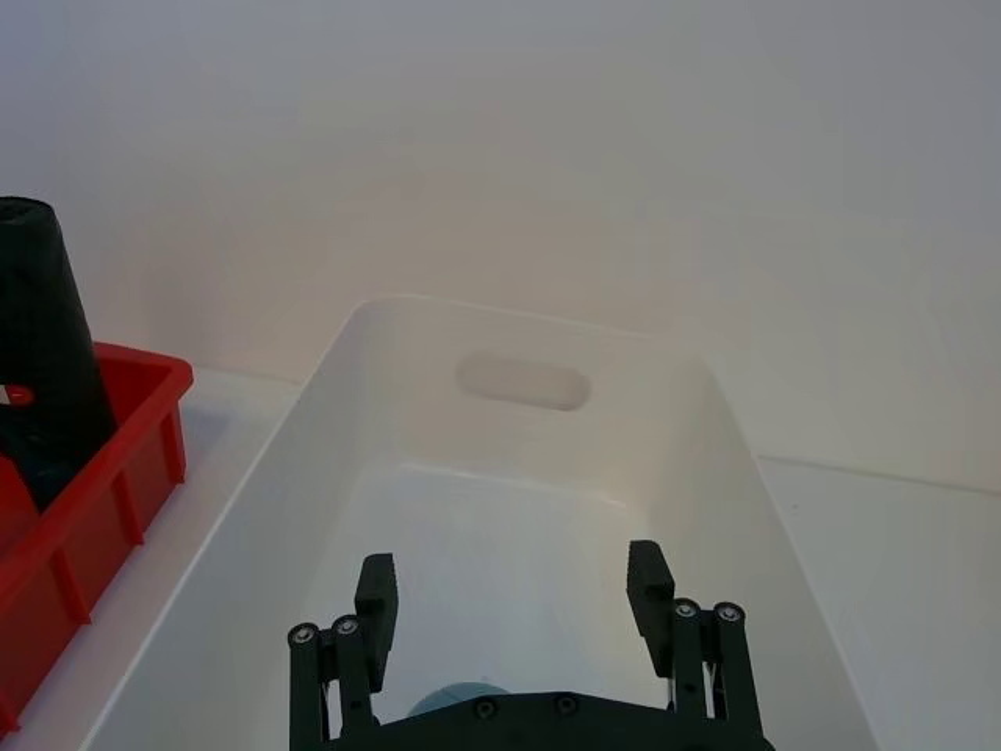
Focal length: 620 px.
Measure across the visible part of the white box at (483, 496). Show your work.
True span ≈ 18.8 cm
Opposite edges: (483, 309), (483, 681)
Apparent span = 681 - 309 = 372 px
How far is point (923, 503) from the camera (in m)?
0.434
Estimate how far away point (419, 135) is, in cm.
35.4
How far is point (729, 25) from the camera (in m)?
0.315
